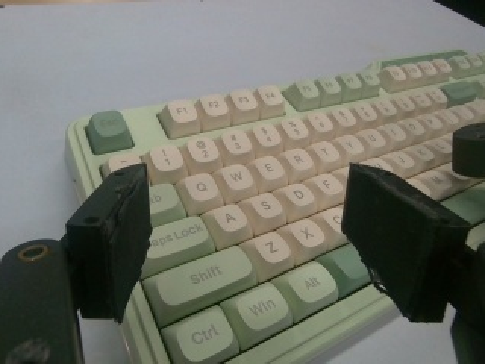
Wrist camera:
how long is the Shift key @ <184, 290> About 3.9 centimetres.
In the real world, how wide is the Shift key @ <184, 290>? About 1.7 centimetres.
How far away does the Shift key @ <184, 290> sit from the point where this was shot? About 11.6 centimetres.
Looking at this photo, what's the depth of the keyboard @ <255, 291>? About 12.1 centimetres.
